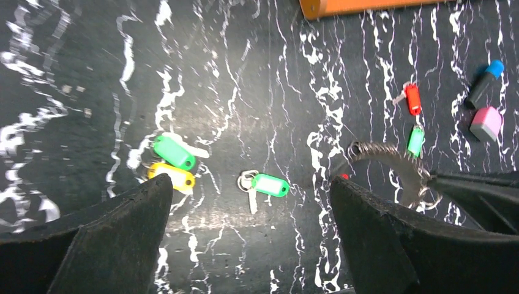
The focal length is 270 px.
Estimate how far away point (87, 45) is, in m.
0.262
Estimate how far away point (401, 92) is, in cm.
40.5
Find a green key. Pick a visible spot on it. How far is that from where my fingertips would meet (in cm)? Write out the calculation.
Where the fingertips would meet: pixel (250, 181), depth ~ 14.9 cm
Green key: pixel (168, 149), depth ~ 28.0 cm
Forward = object depth - fingertip depth = 28.0 - 14.9 = 13.1 cm
Right of the fingertips ~ -8.9 cm
Down from the fingertips ~ -1.8 cm
Total distance = sqrt(forward**2 + right**2 + down**2) = sqrt(13.1**2 + (-8.9)**2 + (-1.8)**2) = 15.9 cm
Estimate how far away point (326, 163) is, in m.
0.354
